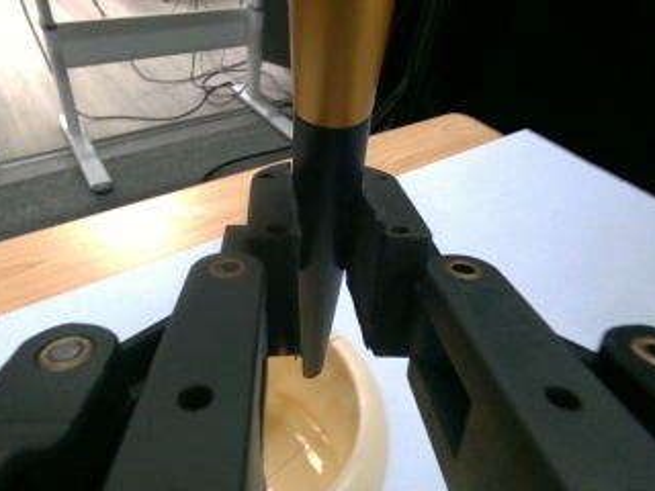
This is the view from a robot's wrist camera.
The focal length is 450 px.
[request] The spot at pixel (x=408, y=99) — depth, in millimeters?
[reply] about 1581 millimeters
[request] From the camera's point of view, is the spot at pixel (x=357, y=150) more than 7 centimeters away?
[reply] yes
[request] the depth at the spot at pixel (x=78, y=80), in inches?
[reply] about 76.2 inches
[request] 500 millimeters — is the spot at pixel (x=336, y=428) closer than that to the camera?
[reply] yes
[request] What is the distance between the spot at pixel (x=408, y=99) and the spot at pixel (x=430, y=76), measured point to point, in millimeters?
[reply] about 112 millimeters
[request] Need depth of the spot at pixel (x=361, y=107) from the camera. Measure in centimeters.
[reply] about 8.5 centimeters
